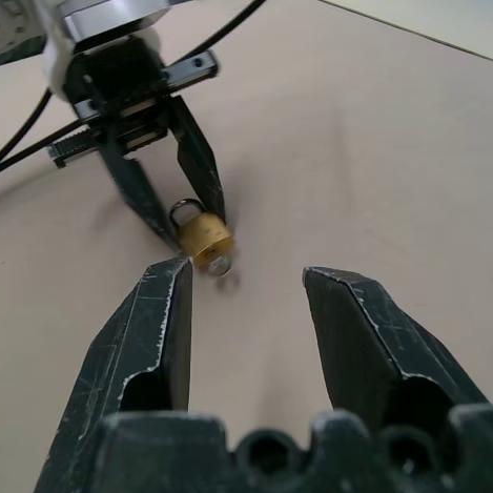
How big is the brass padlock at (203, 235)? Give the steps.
Real size ≈ 4.4 cm
Edge pixels: (178, 201), (228, 270)
Apparent size = √((228 − 178)² + (270 − 201)²) = 85 px
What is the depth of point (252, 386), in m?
0.16
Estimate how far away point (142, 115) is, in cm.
21.9
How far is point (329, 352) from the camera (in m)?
0.09
